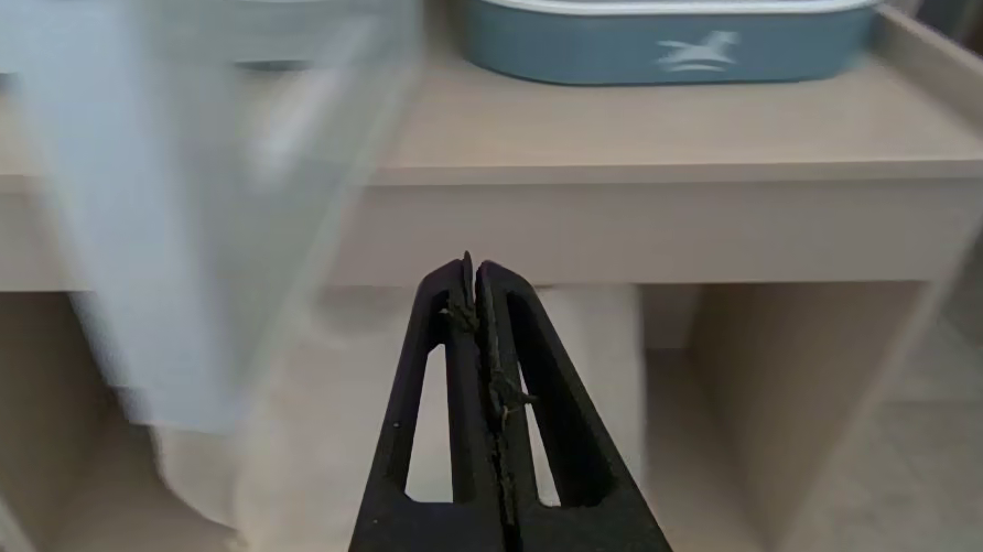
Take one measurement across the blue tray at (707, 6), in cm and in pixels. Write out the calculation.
True span ~ 31.5 cm
Opposite edges: (456, 6), (879, 6)
Apparent span = 879 - 456 = 423 px
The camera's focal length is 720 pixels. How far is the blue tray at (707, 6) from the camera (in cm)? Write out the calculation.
Distance = focal length * true span / apparent span = 720 * 31.5 / 423 = 53.6 cm
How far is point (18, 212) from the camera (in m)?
0.474
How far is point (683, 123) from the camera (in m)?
0.501
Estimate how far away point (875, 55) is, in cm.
57.9
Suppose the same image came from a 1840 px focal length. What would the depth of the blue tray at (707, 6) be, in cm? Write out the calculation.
Distance = focal length * true span / apparent span = 1840 * 31.5 / 423 = 137.0 cm
